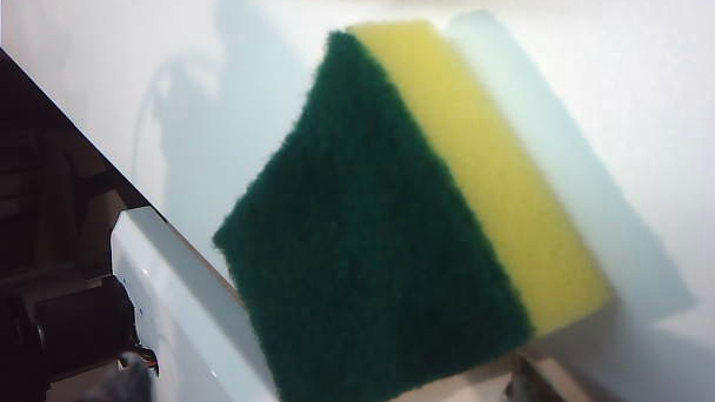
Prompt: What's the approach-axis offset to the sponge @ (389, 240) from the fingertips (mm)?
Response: 24 mm

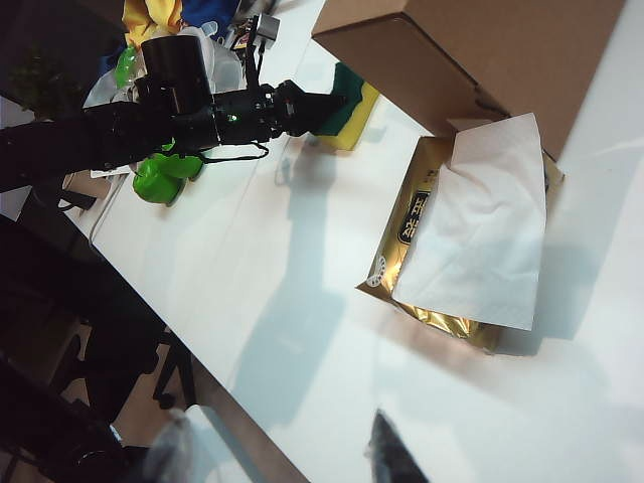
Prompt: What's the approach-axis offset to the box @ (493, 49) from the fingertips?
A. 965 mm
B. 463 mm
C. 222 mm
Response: C

